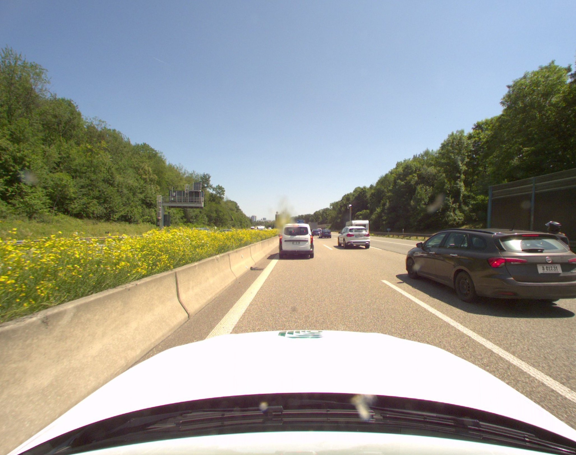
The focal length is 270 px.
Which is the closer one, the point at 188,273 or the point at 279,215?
the point at 188,273

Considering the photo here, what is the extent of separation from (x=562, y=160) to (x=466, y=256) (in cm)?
2876

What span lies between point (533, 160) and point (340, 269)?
22.7 m

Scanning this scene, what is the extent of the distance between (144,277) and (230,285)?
11.4ft

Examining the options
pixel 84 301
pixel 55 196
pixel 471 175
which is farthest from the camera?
pixel 471 175

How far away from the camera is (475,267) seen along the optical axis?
5020 mm

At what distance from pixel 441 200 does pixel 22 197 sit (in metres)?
57.9

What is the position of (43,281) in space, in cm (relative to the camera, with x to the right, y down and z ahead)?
(-226, 49, 260)

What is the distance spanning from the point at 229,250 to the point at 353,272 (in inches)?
163

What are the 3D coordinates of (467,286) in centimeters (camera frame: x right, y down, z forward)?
(363, 118, 537)

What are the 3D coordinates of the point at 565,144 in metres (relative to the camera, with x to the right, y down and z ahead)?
(24.71, -7.23, 23.39)

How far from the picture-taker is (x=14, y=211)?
32940 millimetres

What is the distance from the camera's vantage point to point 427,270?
23.1ft

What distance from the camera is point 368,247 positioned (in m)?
19.7

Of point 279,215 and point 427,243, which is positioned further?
point 279,215

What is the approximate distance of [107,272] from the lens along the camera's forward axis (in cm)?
321

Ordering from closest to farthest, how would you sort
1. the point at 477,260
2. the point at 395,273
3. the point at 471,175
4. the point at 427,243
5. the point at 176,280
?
the point at 176,280, the point at 477,260, the point at 427,243, the point at 395,273, the point at 471,175

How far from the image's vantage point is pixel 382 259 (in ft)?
42.0

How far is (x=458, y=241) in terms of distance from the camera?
6024mm

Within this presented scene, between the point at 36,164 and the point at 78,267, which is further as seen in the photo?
the point at 36,164

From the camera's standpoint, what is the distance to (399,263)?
36.6ft

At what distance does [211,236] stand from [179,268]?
3389 millimetres

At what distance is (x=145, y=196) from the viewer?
61.8 metres
